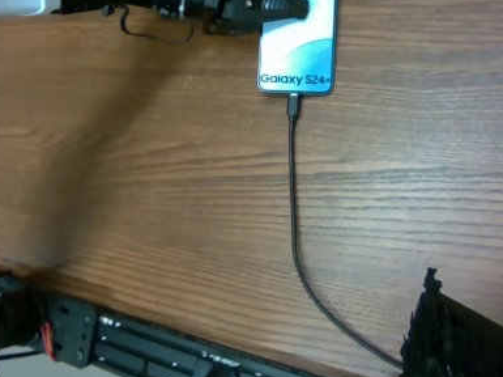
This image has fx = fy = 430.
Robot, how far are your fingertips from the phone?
15 inches

